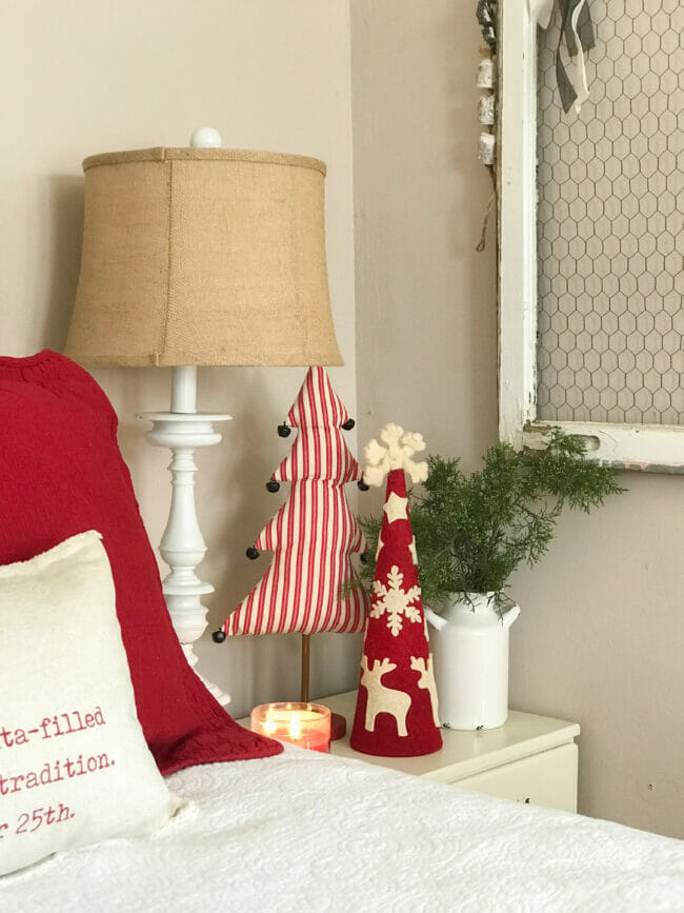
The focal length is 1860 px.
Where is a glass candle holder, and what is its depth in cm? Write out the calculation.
Pixel: (294, 723)
Edge pixels: (252, 714), (329, 731)
Apparent span = √((329 - 252)² + (731 - 714)²) = 79 px
True span ≈ 9.7 cm
Distance = focal length · true span / apparent span = 1860 · 9.7 / 79 = 228.4 cm
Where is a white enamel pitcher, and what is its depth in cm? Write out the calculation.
Pixel: (471, 660)
Edge pixels: (470, 593), (473, 729)
Apparent span = √((473 - 470)² + (729 - 593)²) = 136 px
True span ≈ 17.3 cm
Distance = focal length · true span / apparent span = 1860 · 17.3 / 136 = 236.6 cm
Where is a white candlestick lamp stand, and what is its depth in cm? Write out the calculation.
Pixel: (181, 511)
Edge pixels: (178, 369), (219, 700)
Apparent span = √((219 - 178)² + (700 - 369)²) = 334 px
True span ≈ 40.1 cm
Distance = focal length · true span / apparent span = 1860 · 40.1 / 334 = 223.3 cm
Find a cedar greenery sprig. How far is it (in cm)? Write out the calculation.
Pixel: (495, 515)
Edge pixels: (364, 582), (596, 462)
Apparent span = √((596 - 364)² + (582 - 462)²) = 261 px
True span ≈ 33.1 cm
Distance = focal length · true span / apparent span = 1860 · 33.1 / 261 = 235.9 cm
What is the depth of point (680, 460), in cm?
225.7
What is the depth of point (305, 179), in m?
2.167
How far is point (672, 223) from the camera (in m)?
2.262
